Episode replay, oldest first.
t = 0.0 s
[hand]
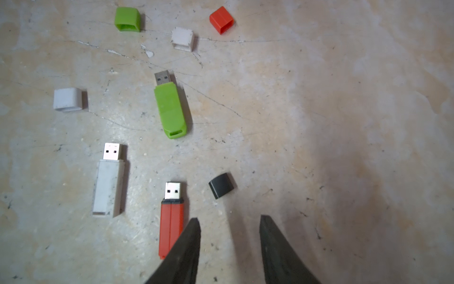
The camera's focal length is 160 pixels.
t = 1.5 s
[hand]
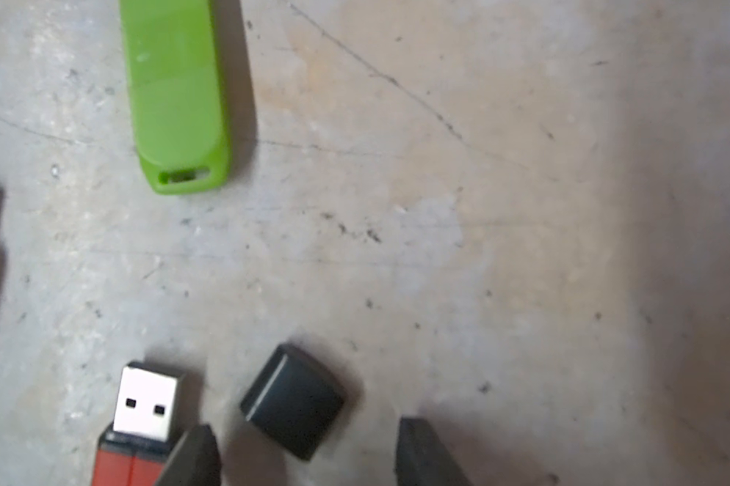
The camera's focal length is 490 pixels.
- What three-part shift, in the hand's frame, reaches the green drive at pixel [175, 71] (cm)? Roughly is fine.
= 3 to the left, 6 up and 4 forward
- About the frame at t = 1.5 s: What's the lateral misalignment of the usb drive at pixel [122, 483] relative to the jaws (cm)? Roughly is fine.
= 4 to the left
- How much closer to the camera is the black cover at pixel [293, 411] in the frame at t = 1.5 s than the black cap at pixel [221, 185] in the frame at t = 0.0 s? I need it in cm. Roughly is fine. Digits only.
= 3
